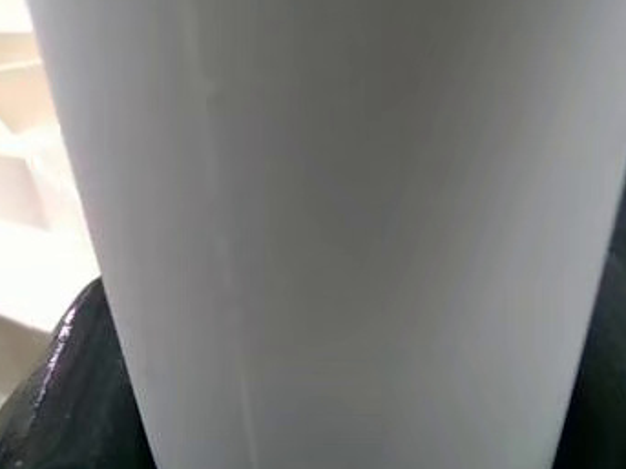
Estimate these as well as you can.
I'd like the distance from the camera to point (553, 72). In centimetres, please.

5.4 cm

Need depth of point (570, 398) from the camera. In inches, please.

2.5 in

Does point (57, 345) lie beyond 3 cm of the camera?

Yes

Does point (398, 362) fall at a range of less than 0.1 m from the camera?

Yes

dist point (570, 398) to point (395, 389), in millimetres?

18 mm

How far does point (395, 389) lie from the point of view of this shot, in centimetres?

5.3 cm

